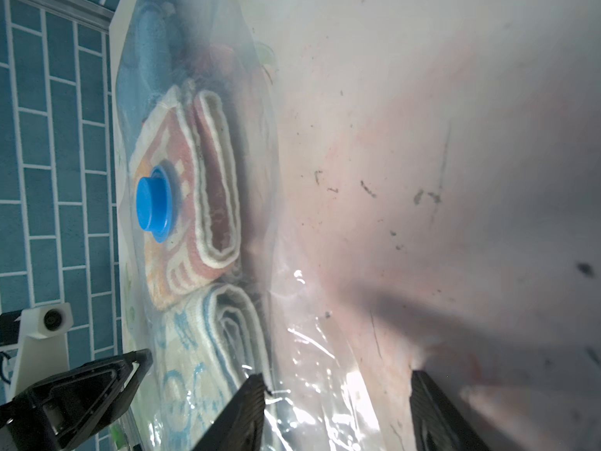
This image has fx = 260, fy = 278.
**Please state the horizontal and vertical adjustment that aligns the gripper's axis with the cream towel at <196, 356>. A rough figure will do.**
9 cm left; 6 cm down.

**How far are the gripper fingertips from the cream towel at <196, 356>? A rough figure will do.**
13 cm.

